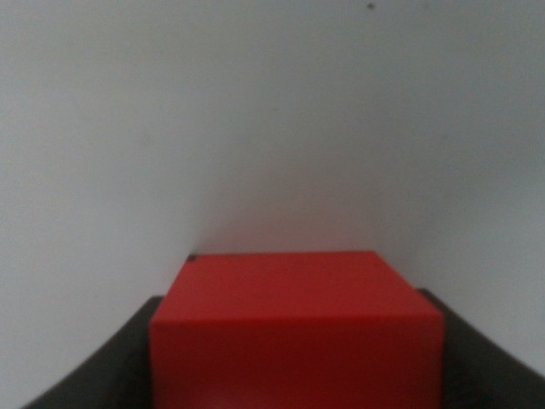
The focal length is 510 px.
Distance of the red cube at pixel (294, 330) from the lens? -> 9.3 centimetres
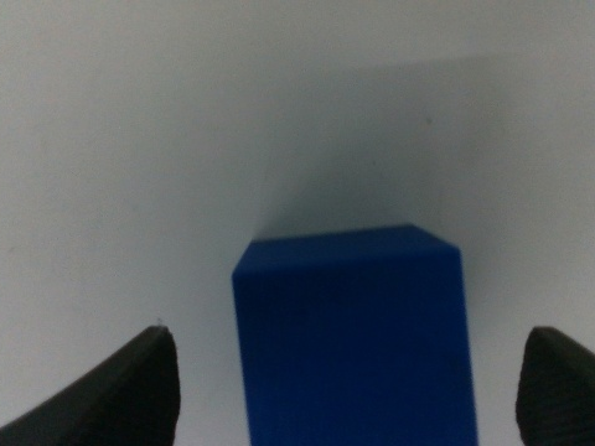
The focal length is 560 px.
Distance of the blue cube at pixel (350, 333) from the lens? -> 11.1 centimetres
